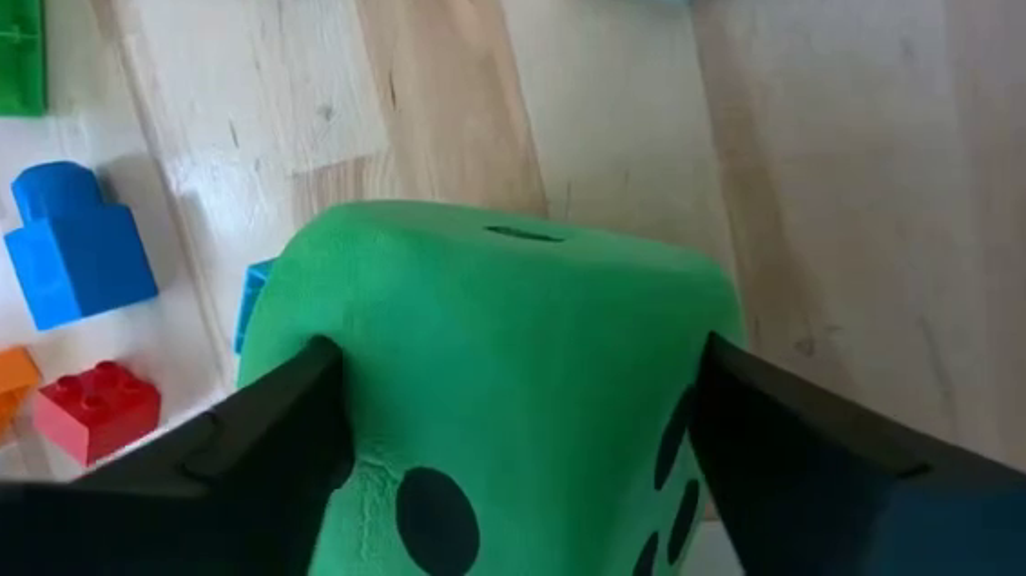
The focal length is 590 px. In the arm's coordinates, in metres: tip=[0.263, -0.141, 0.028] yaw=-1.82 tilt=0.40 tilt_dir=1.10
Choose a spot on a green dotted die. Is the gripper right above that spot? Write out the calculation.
Green dotted die: pixel (495, 377)
Spot straight below the gripper: (517, 358)
Error right in the picture ≈ 0.006 m, ignoring height (the point only appears left of the landing spot because of the viewpoint)
Error up in the picture ≈ 0.012 m, ignoring height (the point only appears below the landing spot because of the viewpoint)
Picture right, in the arm's axes = (cos(yaw), sin(yaw)) = (cos(-1.82), sin(-1.82)) = (-0.247, -0.969)
Picture up, in the arm's axes = (-sin(yaw), cos(yaw)) = (0.969, -0.247)
Move = error right × picture right + error up × picture up = 0.006 × (-0.247, -0.969) + 0.012 × (0.969, -0.247) = (0.010, -0.009) m
Target = tip + move = (0.263, -0.141) + (0.010, -0.009) = (0.273, -0.150) m
Length of the move = √(0.010² + (-0.009)²) = 0.013 m
Lined up (within 0.02 m)? 0.013 < 0.02, so yes
